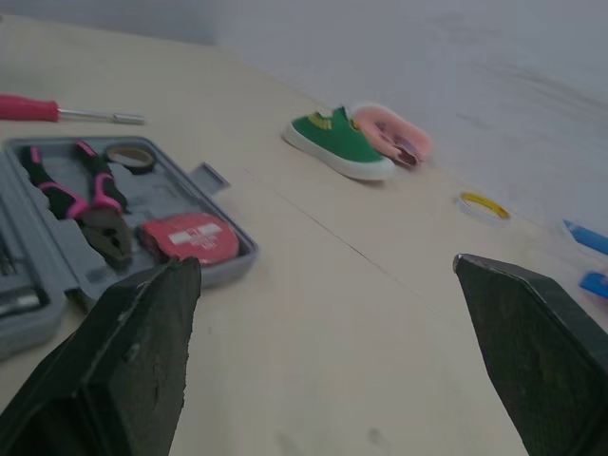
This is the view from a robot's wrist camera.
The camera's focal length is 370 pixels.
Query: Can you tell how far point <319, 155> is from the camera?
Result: Approximately 52.8 cm.
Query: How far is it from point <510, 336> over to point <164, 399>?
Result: Approximately 7.0 cm.
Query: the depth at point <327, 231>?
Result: Approximately 38.2 cm.
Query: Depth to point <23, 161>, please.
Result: Approximately 28.9 cm.
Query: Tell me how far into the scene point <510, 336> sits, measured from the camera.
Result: Approximately 7.6 cm.
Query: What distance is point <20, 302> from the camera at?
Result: Approximately 19.3 cm.
